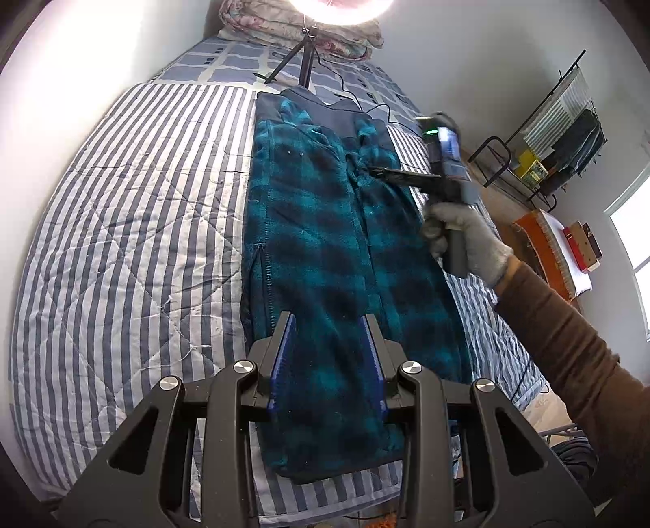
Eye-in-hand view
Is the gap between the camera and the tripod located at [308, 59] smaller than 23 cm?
No
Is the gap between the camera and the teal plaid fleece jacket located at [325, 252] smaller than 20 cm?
No
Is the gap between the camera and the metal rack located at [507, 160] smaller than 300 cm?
Yes
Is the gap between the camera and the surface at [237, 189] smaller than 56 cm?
Yes
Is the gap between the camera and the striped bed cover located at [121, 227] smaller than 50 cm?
Yes
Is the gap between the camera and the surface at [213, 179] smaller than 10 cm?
No
